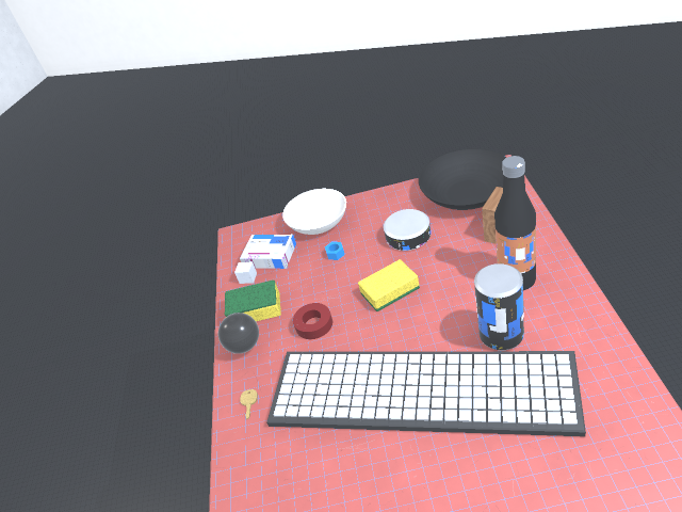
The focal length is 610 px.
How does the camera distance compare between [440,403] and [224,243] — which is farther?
[224,243]

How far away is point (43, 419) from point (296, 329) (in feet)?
4.95

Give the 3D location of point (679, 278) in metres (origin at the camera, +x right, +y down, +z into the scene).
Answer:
(1.088, 0.074, 1.968)

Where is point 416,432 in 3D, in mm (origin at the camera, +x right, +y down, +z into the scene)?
(103, 242, 840)

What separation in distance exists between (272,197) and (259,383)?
6.241 ft

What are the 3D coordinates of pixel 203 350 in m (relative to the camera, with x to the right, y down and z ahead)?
(-0.491, 0.336, 2.179)

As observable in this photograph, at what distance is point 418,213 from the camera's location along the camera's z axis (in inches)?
44.57

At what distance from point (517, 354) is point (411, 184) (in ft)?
1.62

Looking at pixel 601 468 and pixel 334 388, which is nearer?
pixel 601 468

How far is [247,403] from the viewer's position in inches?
36.71

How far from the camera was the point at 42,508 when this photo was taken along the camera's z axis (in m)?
1.84

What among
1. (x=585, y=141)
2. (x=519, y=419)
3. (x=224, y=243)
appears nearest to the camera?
(x=519, y=419)

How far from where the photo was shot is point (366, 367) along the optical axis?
91.9cm

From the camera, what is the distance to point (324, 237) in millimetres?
1195

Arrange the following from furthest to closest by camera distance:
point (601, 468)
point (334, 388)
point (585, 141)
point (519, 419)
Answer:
point (585, 141) → point (334, 388) → point (519, 419) → point (601, 468)

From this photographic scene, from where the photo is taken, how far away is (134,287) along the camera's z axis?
2.52 meters

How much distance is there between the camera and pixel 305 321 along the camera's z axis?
1.03 meters

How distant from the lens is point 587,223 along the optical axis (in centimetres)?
224.3

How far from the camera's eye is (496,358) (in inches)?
34.69

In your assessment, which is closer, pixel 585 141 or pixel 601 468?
pixel 601 468

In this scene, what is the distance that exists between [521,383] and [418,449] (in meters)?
0.17

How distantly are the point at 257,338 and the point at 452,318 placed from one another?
0.32m

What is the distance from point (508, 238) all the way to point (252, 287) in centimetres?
44.6
